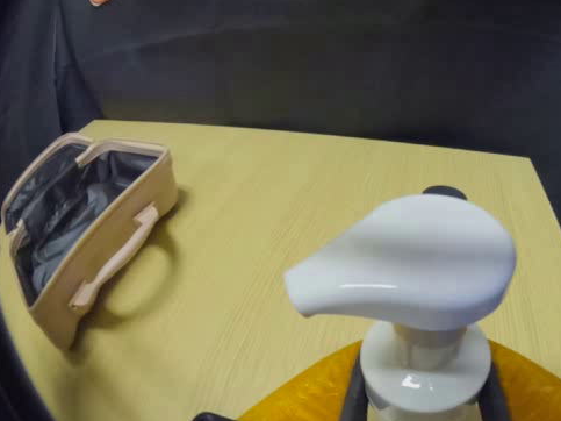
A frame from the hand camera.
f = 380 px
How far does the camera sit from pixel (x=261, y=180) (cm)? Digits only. 50.6
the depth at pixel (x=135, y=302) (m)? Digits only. 0.348
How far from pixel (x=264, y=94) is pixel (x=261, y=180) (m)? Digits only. 0.238
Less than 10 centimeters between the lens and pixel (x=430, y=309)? Yes.
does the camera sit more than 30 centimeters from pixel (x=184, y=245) Yes.
